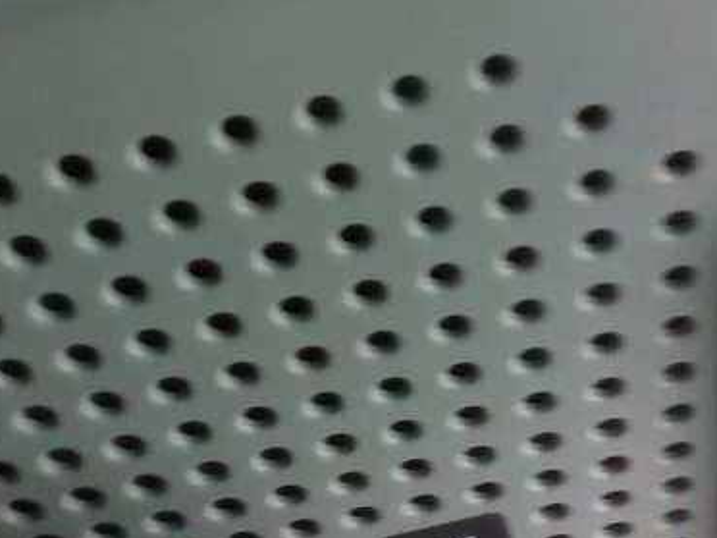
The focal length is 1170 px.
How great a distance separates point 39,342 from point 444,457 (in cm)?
6.6

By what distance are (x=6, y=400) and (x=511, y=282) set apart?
7.1 cm

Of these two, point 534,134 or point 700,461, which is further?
point 700,461

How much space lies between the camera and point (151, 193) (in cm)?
14.1

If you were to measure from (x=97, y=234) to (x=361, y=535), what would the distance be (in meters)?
0.077

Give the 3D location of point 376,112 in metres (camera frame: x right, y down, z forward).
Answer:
(0.002, -0.018, 0.137)

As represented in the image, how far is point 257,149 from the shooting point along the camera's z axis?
13.8 centimetres

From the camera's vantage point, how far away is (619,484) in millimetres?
196

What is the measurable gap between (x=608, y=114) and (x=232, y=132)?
0.044 m

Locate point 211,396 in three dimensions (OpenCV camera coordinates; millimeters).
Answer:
(-21, 18, 167)

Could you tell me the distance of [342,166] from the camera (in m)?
0.145

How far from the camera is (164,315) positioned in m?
0.155

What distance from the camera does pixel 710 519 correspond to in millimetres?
207

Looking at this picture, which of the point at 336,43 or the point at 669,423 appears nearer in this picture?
the point at 336,43

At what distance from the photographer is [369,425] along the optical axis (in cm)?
17.6

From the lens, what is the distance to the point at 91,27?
0.412 ft

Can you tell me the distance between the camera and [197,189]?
14.1 centimetres

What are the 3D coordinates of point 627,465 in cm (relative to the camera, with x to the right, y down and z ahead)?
(4.2, 3.1, 19.2)

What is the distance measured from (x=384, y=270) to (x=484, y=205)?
1.6cm

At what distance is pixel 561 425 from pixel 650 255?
0.036 m

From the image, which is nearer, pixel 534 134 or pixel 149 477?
pixel 534 134
